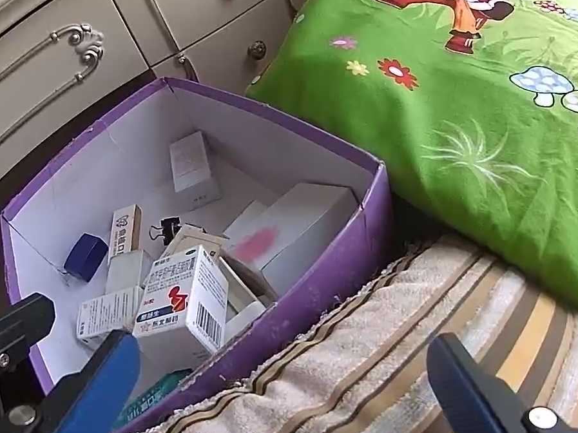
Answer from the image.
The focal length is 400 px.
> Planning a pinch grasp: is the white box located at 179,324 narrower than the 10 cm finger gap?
Yes
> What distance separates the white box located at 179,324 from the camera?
Roughly 20 cm.
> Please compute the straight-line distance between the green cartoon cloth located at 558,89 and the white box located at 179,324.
I'd say 31 cm.
